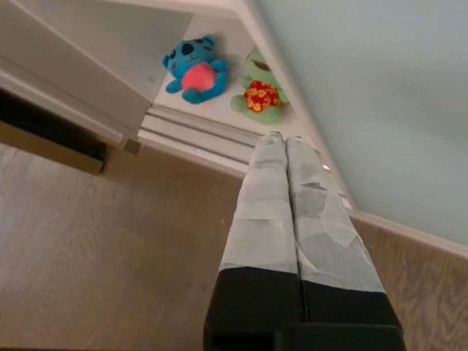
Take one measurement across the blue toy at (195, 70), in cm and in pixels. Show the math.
Actual size ≈ 16.0 cm
Edge pixels: (188, 40), (202, 101)
Size in the image = √((202 - 188)² + (101 - 40)²) = 63 px
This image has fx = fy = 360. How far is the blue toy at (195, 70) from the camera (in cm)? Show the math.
Distance = focal length × actual size / size in the image = 360 × 16.0 / 63 = 91.4 cm
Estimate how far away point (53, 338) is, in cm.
98.9
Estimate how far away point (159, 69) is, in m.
0.958
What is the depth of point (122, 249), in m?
0.991
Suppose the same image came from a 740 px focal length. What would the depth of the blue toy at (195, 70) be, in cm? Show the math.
Distance = focal length × actual size / size in the image = 740 × 16.0 / 63 = 187.9 cm
